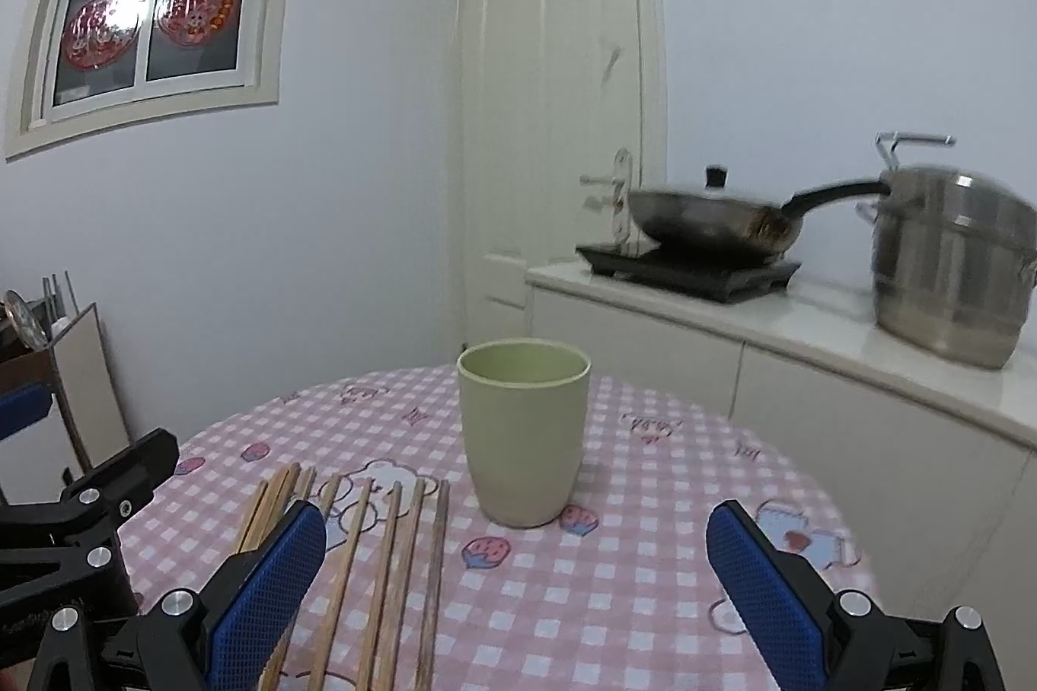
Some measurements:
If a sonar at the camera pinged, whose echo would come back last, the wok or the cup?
The wok.

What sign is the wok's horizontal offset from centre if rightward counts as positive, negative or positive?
Positive.

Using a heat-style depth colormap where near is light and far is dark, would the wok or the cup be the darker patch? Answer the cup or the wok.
The wok.

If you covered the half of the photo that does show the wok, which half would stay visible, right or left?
Left.

